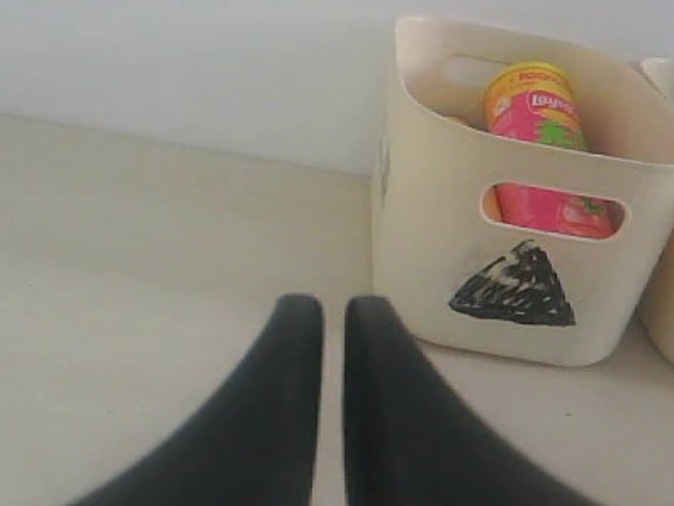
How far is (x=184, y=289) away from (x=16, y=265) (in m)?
0.097

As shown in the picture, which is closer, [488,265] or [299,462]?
[299,462]

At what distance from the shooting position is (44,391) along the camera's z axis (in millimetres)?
407

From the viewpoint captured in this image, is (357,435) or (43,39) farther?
(43,39)

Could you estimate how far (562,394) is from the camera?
0.476 metres

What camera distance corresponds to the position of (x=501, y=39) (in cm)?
62.7

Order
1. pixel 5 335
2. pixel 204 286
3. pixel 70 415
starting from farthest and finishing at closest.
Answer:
pixel 204 286
pixel 5 335
pixel 70 415

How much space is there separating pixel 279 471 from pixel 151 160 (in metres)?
0.595

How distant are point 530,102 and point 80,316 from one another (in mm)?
333

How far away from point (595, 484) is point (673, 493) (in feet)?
0.131

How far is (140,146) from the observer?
66.2cm

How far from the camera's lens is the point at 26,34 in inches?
24.84

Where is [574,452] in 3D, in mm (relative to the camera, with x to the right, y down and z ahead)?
(120, 100, 437)

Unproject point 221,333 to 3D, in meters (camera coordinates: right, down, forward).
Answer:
(-0.064, 0.044, 0.469)

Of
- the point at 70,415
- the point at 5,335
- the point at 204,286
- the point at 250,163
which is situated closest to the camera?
the point at 70,415

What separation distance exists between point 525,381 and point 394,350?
399 mm

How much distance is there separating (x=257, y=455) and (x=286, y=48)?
0.585 metres

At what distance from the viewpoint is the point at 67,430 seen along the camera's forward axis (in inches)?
15.29

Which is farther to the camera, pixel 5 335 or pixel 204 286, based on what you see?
pixel 204 286

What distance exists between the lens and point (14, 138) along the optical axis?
63.6cm

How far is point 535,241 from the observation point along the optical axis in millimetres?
446

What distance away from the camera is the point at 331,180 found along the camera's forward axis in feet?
2.193

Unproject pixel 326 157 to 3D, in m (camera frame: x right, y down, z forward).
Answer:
(-0.008, -0.079, 0.681)
